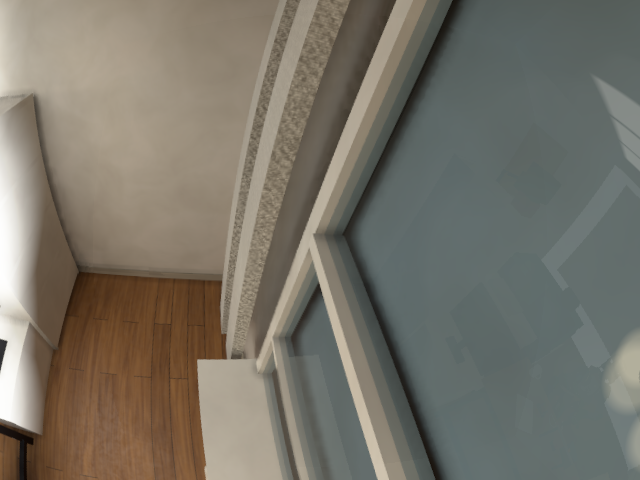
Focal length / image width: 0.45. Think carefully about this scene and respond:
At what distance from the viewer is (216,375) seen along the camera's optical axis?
1.030 metres

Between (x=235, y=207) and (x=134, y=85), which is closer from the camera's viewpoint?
(x=235, y=207)

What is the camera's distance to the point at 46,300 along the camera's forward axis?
137.6 cm

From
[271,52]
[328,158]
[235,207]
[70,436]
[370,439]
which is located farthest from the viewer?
[70,436]

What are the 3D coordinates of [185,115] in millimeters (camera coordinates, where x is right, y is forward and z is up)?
(-777, 1439, 719)

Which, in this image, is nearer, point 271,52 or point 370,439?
point 370,439

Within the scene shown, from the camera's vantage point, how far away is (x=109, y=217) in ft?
5.752

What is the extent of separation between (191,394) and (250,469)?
116.4cm

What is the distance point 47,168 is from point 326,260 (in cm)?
210.1

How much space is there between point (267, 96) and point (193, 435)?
2.013 metres

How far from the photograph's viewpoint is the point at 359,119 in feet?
1.404

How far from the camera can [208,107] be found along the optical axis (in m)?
1.448

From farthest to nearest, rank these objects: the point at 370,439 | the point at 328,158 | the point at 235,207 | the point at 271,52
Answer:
the point at 235,207 > the point at 328,158 > the point at 271,52 > the point at 370,439

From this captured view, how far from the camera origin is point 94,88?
3.685 ft

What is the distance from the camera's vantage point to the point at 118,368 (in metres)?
1.616

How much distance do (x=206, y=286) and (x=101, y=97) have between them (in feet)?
5.792

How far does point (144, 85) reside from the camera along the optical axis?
4.042ft

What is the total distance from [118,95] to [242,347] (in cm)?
150.9

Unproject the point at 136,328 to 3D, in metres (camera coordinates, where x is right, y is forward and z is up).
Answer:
(-1.453, 1.897, -0.701)

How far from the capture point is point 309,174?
0.874 meters

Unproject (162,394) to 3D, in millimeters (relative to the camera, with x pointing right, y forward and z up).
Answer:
(-1113, 1630, -1092)

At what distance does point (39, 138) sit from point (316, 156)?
187.7cm

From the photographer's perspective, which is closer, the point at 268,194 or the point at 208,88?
the point at 268,194
